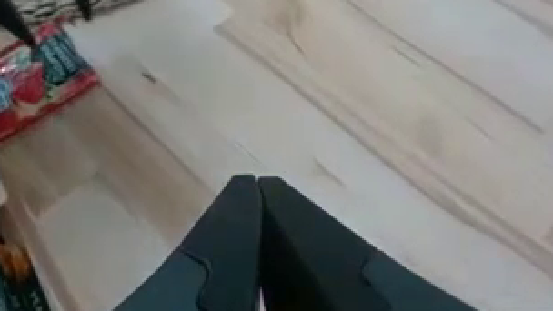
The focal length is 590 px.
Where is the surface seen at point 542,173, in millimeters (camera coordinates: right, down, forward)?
(131, 8, 315)

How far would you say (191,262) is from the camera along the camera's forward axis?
0.073 metres

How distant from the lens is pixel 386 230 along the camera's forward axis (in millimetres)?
302

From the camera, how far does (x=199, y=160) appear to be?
1.055 feet

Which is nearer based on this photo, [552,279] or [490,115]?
[552,279]

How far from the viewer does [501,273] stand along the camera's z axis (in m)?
0.292

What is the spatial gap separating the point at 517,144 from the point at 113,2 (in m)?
0.253

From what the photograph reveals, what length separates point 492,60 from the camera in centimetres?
34.7

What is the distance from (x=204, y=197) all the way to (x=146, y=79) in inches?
3.40

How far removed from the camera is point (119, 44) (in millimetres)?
361

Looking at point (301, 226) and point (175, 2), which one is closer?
point (301, 226)

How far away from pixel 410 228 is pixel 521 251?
0.050 metres

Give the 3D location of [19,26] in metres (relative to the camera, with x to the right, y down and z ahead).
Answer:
(-0.154, -0.077, 0.332)

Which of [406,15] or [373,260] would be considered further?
[406,15]

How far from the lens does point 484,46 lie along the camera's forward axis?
35.2cm

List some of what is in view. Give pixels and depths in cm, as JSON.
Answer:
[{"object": "sachet", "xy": [33, 90], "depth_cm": 34.2}]

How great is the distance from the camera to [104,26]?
36.8cm
